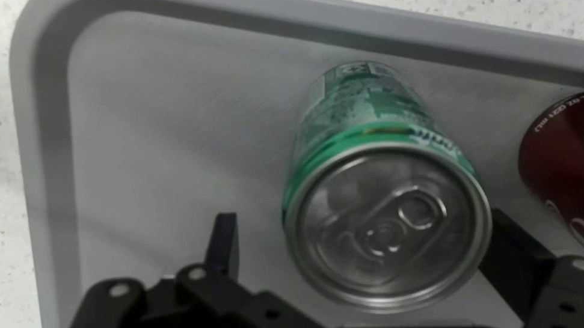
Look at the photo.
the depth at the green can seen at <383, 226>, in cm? It's about 12.2 cm away.
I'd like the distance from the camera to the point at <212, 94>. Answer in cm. Its depth is about 21.4 cm.
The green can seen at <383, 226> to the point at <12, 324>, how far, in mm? Just about 293 mm.
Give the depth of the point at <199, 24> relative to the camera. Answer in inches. 7.9 in from the camera.
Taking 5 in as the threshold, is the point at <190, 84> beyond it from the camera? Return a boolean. True
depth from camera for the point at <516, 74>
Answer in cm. The camera is 19.9 cm from the point at <516, 74>.
